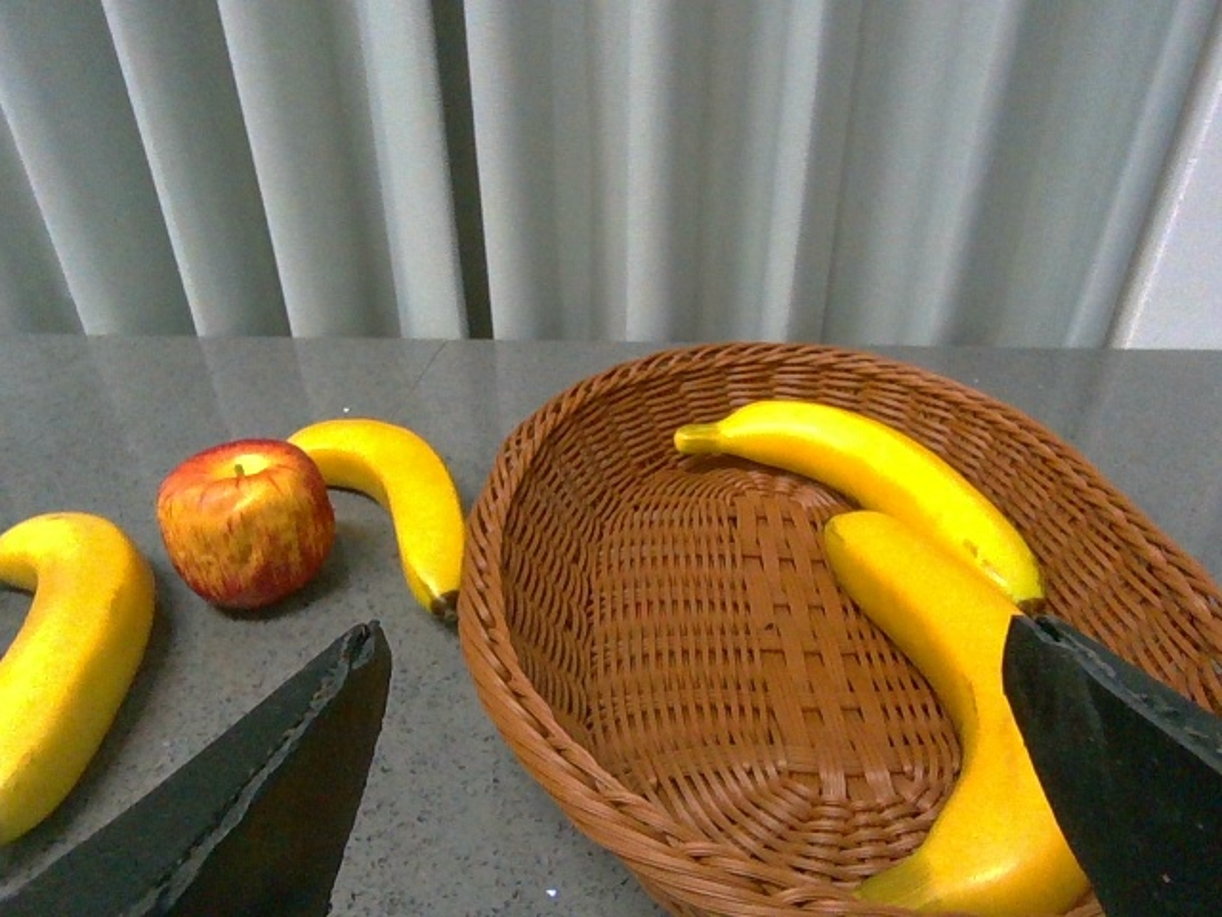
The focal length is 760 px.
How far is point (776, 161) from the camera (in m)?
0.589
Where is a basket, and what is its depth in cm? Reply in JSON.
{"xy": [673, 660], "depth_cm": 30.1}
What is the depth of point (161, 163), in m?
0.585
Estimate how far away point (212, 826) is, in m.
0.064
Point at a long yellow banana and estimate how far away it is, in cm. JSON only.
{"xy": [69, 663], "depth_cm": 26.9}
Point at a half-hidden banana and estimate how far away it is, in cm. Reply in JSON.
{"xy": [995, 858], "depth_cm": 19.1}
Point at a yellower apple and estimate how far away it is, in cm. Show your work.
Location: (243, 507)
Endpoints: (224, 443), (270, 605)
Size in the image = sqrt((270 - 224)^2 + (605 - 443)^2) = 168 px
Physical size ≈ 7.7 cm
Distance from the camera = focal length * physical size / size in the image = 760 * 7.7 / 168 = 34.8 cm
